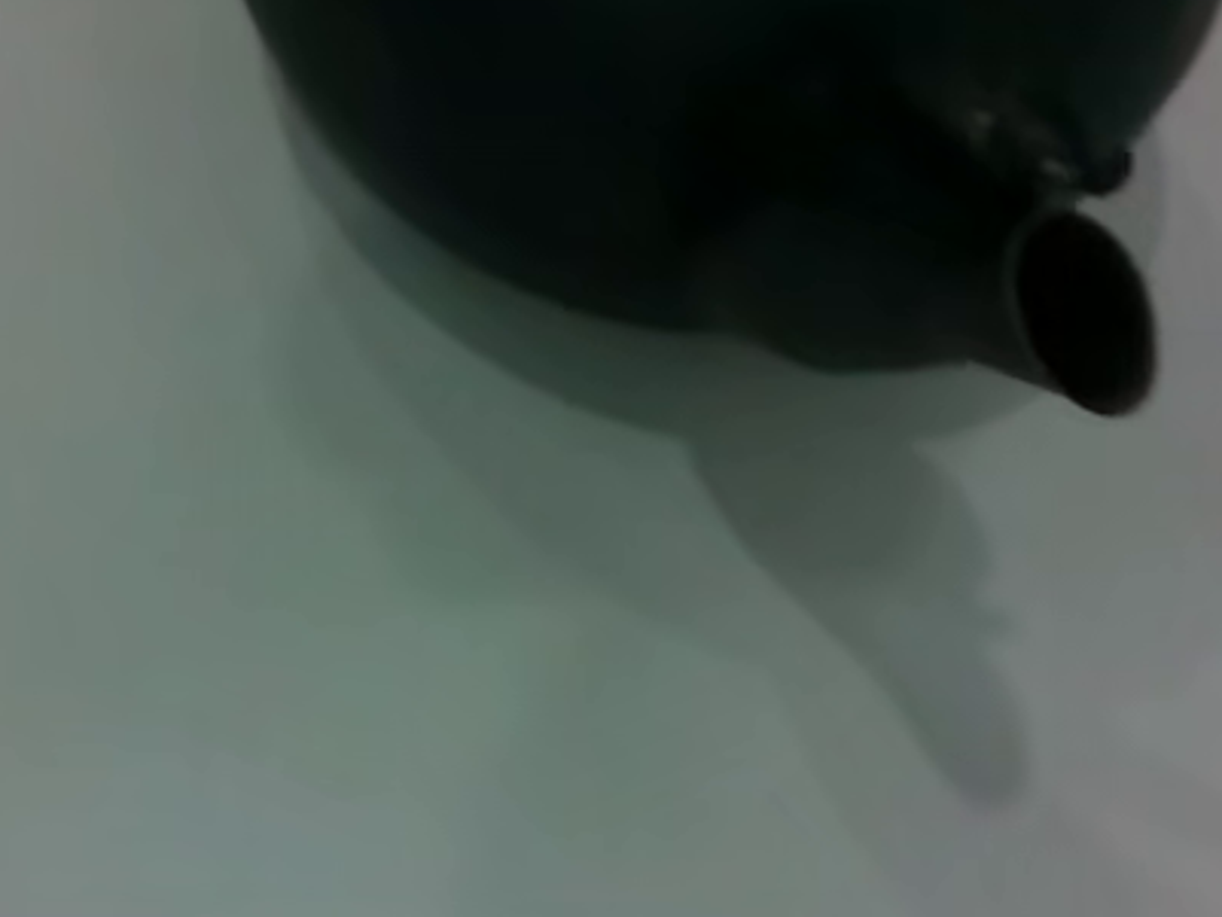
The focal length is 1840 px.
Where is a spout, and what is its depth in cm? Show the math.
Position in the image: (1077, 312)
Opposite edges: (917, 363), (954, 144)
Size in pixels = √((954 − 917)² + (363 − 144)²) = 222 px
Real size ≈ 2.2 cm
Distance from the camera = focal length × real size / size in pixels = 1840 × 2.2 / 222 = 18.2 cm
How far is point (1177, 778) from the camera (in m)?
0.254
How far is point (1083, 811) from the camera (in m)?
0.249
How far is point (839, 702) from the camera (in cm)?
25.0
